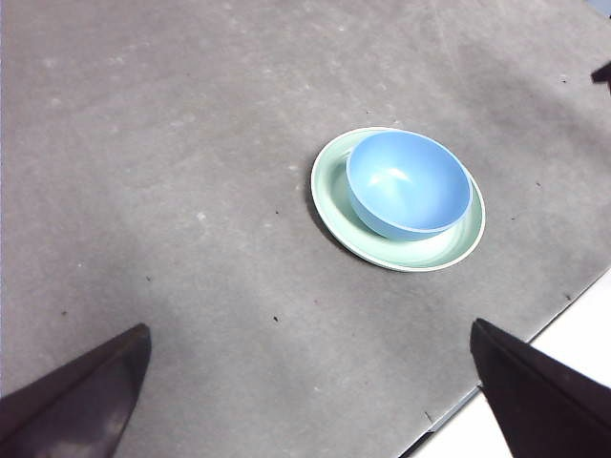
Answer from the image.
- lateral correction for the green plate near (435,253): right
- end effector approach distance the green plate (millimeters): 330
- the blue bowl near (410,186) camera range (millimeters): 506
